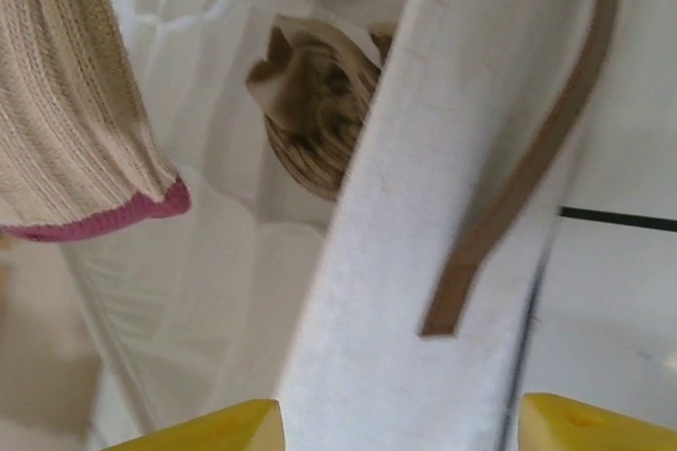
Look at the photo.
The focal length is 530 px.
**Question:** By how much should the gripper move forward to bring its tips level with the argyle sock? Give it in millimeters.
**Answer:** 106mm

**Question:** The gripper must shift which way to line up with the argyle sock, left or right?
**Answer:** Left

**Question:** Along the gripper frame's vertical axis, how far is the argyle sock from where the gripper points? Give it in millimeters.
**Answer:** 31mm up

